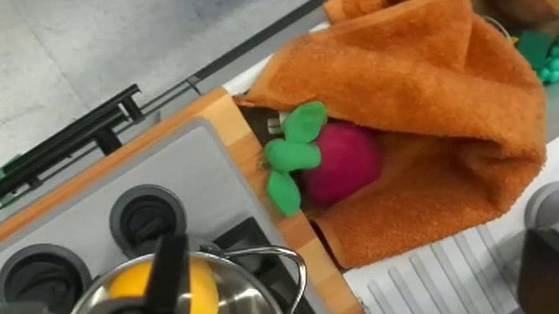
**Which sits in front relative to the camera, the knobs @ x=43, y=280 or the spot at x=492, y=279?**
The knobs @ x=43, y=280.

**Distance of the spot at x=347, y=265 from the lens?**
Depth: 0.425 m.

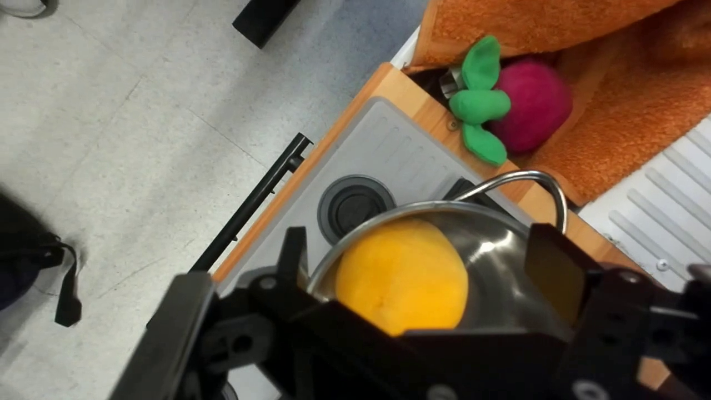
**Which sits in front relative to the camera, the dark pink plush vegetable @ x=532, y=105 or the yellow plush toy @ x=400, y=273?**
The yellow plush toy.

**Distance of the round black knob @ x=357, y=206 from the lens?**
Depth: 0.249 m.

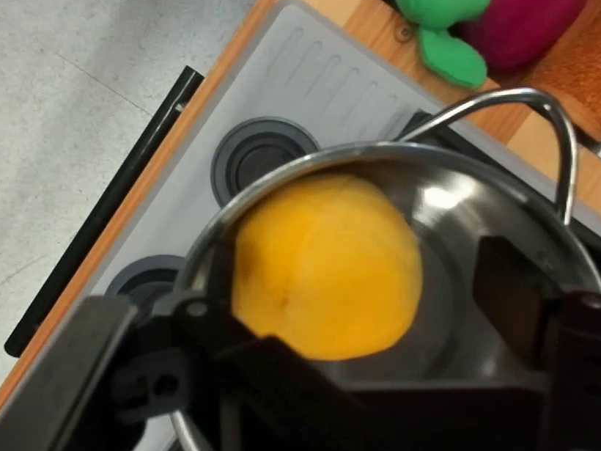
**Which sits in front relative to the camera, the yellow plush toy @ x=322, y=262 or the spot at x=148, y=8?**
The yellow plush toy @ x=322, y=262.

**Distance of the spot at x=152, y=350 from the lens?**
Depth: 0.108 m.

